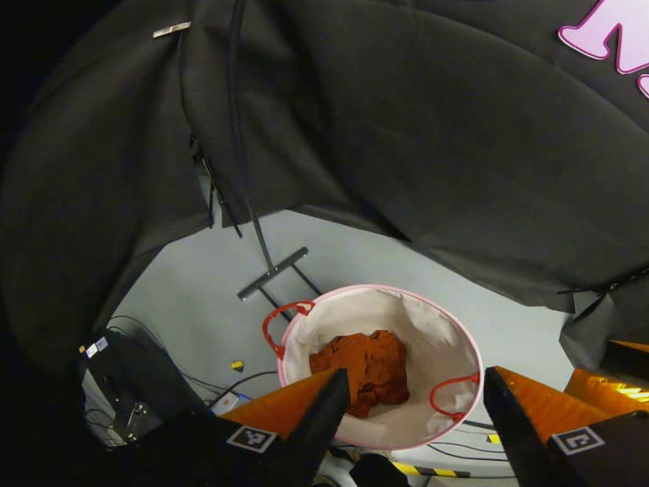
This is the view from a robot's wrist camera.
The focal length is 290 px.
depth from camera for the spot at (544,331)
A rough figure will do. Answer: 745 mm.
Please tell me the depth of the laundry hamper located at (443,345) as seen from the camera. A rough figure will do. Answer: Depth: 536 mm.
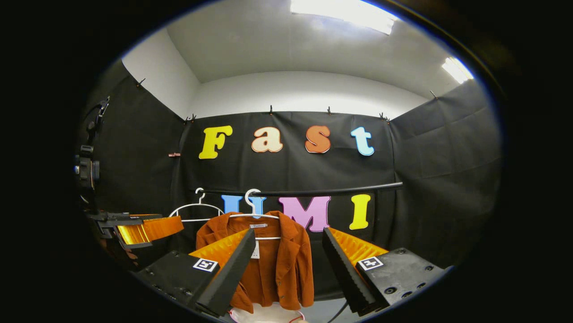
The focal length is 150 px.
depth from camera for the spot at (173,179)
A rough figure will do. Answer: 898 mm.
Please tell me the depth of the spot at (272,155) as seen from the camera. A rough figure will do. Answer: Depth: 1004 mm.
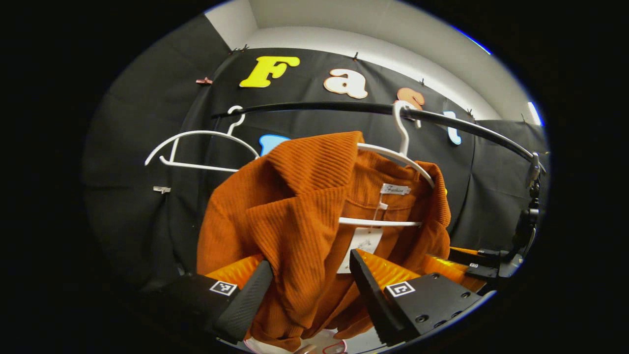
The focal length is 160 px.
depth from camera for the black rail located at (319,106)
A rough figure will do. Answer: 234 mm.
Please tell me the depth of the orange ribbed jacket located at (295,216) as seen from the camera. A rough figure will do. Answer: Depth: 106 mm.
